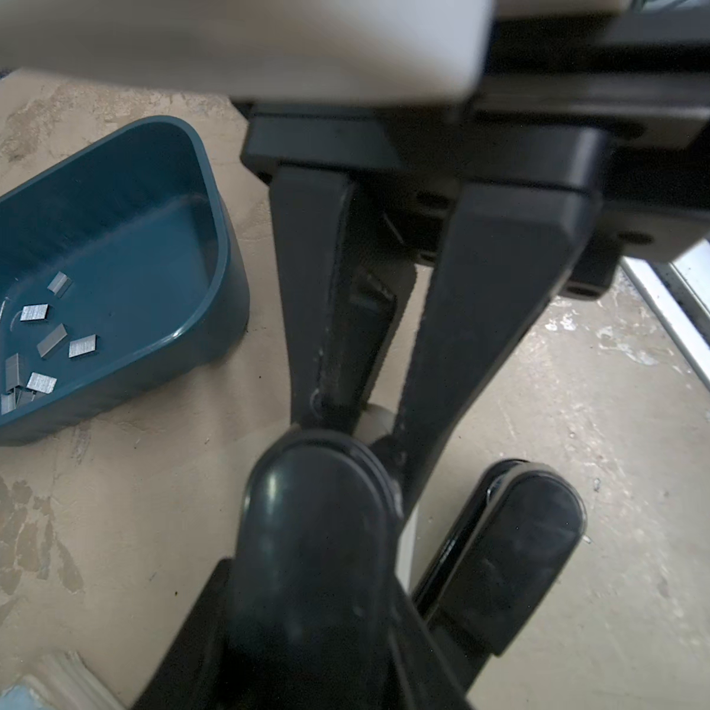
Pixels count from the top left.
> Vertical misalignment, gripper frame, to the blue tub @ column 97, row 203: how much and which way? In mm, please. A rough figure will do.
up by 39 millimetres
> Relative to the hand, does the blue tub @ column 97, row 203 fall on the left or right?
left
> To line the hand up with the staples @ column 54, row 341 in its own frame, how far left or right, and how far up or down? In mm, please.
left by 188 millimetres, down by 52 millimetres
